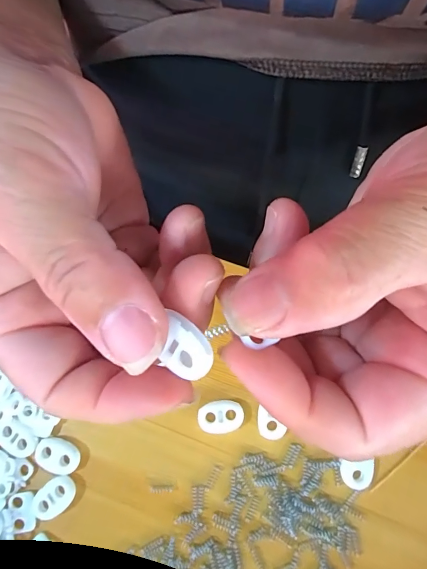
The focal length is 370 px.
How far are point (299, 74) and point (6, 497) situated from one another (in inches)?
9.73

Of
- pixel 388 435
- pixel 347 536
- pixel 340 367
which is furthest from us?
pixel 347 536

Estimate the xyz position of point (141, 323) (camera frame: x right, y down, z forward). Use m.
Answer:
(-0.018, 0.010, 0.095)

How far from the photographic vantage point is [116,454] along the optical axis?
190mm

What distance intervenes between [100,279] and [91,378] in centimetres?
3.3

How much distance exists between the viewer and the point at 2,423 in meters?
0.19

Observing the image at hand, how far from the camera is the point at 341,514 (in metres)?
0.18

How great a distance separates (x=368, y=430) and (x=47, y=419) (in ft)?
0.53

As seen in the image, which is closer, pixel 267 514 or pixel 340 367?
pixel 340 367

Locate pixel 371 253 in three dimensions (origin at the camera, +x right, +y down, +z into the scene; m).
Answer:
(0.036, -0.007, 0.086)

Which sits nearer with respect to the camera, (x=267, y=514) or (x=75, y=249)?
(x=75, y=249)

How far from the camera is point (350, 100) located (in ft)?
0.60

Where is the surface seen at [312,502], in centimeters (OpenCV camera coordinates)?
(4.7, 10.4, 17.8)

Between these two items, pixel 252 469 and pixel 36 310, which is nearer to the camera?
pixel 36 310

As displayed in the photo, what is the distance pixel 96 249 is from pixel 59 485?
0.15 meters

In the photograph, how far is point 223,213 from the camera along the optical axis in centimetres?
24.0

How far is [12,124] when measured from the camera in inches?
3.71

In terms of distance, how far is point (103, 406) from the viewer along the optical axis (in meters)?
0.10

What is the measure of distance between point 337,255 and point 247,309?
0.03 metres

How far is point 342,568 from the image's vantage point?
0.17 metres

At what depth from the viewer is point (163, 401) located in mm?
101

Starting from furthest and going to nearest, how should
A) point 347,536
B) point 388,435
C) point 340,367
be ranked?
point 347,536
point 340,367
point 388,435
